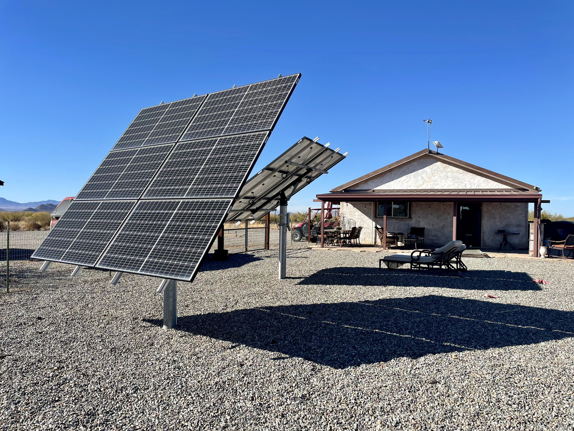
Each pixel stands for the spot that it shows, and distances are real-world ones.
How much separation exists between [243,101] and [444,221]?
52.2ft

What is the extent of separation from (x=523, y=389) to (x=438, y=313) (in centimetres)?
293

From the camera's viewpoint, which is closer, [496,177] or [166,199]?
[166,199]

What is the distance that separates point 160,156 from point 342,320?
172 inches

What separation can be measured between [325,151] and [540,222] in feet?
42.7

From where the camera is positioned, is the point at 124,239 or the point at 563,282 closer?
the point at 124,239

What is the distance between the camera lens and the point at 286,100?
586 centimetres

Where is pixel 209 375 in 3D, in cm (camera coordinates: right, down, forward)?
(-93, 191, 424)

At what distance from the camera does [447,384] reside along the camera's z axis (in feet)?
13.2

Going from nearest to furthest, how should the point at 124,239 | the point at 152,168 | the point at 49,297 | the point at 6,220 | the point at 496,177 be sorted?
the point at 124,239 → the point at 152,168 → the point at 49,297 → the point at 496,177 → the point at 6,220

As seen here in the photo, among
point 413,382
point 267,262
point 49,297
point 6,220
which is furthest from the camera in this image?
point 6,220

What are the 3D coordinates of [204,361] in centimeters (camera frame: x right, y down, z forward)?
(-107, 190, 460)

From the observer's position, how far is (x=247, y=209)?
1061 centimetres

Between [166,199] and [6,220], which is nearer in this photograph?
[166,199]

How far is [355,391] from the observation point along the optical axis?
3.87 m

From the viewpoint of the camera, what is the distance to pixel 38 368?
14.3ft

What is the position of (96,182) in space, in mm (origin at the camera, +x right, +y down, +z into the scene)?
(-3742, -645, 6969)

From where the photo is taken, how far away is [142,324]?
6.04m

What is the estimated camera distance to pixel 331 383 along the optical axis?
159 inches

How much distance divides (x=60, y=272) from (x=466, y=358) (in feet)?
37.2

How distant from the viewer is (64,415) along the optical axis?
11.2ft

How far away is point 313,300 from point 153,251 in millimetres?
4047

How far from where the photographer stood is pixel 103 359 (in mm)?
4645
